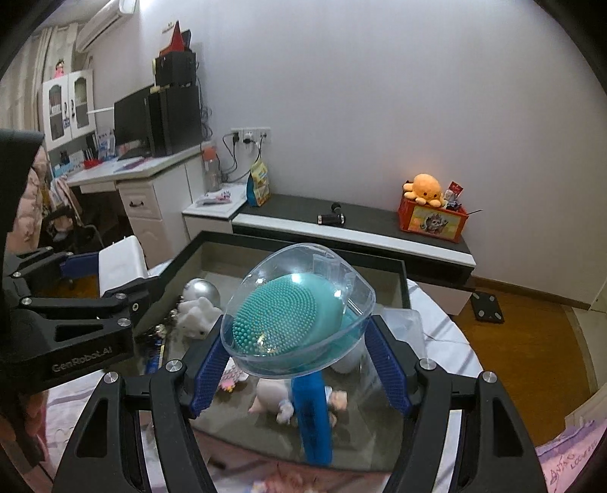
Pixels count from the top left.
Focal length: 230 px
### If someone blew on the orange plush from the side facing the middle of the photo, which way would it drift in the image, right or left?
right

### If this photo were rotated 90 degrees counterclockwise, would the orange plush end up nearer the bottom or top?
top

